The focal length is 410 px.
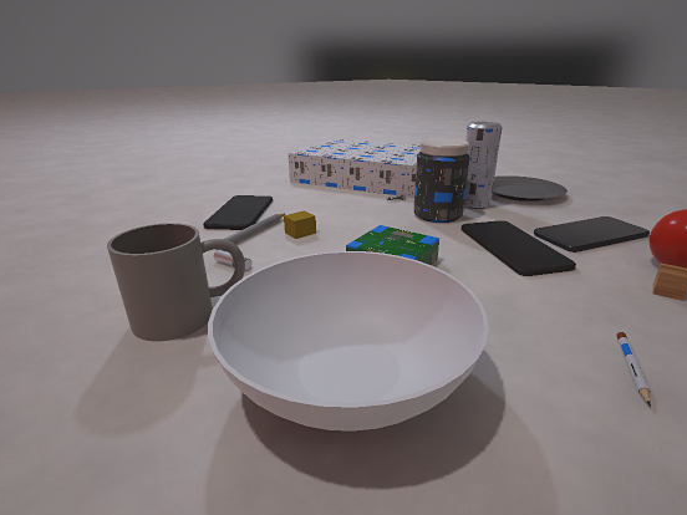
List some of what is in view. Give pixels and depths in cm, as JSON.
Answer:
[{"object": "can", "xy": [482, 162], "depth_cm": 64.4}, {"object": "marker", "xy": [254, 229], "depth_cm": 58.1}, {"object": "plate", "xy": [527, 188], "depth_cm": 77.7}, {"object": "phone", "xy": [518, 249], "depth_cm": 51.2}]

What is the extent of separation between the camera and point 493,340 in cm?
35.7

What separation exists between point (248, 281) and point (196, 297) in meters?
0.061

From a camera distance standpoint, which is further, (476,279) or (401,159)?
(401,159)

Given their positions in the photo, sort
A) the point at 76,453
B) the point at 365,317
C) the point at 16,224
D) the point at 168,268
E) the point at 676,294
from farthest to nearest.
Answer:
the point at 16,224 > the point at 676,294 > the point at 365,317 > the point at 168,268 > the point at 76,453

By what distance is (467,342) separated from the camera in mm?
293

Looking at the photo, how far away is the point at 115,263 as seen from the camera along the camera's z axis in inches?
13.34

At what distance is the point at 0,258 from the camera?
0.527 metres

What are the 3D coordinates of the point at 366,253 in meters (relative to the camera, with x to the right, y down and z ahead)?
(0.022, -0.004, 0.381)

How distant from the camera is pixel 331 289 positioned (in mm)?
383

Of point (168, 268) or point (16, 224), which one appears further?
point (16, 224)

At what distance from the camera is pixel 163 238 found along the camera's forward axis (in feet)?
1.300

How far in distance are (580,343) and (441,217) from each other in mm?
303

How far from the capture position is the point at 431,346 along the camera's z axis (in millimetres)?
326

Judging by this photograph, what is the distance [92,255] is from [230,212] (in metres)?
0.201

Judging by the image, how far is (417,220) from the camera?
63.3cm

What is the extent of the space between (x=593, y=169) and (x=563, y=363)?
30.34 inches

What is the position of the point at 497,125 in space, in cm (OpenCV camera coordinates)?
(23.6, -20.3, 62.7)
